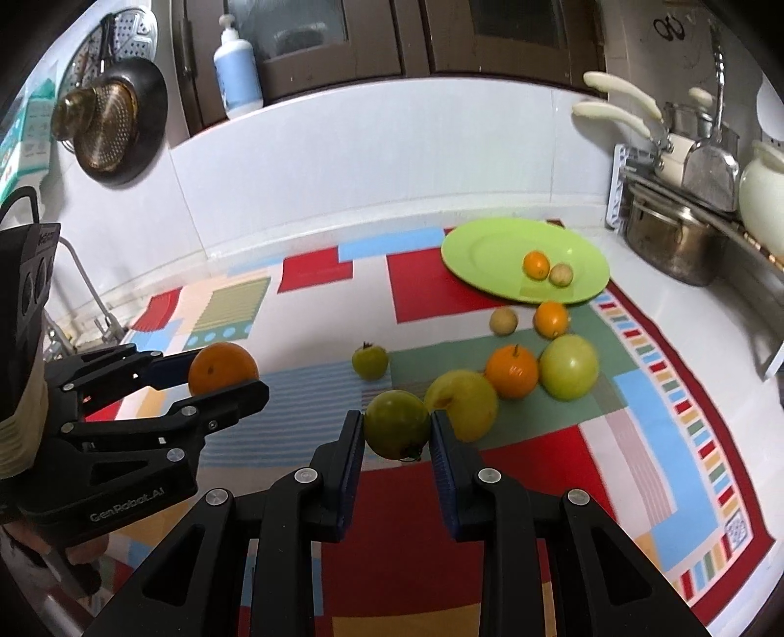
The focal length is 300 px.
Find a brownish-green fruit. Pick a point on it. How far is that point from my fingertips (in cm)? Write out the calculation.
Where the fingertips would meet: at (399, 419), depth ≈ 12.9 cm
Brownish-green fruit: at (396, 428), depth ≈ 10.5 cm
Forward = object depth − fingertip depth = 10.5 − 12.9 = -2.4 cm
Right of the fingertips ≈ -0.1 cm
Down from the fingertips ≈ -0.4 cm
Straight-line distance = √(forward² + right² + down²) = √((-2.4)² + (-0.1)² + (-0.4)²) = 2.4 cm
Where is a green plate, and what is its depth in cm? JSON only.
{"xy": [485, 251], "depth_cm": 38.1}
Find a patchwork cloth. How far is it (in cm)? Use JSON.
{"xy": [646, 443], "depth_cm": 16.1}
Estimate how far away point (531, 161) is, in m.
0.385
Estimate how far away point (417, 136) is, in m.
0.356
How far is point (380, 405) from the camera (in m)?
0.109
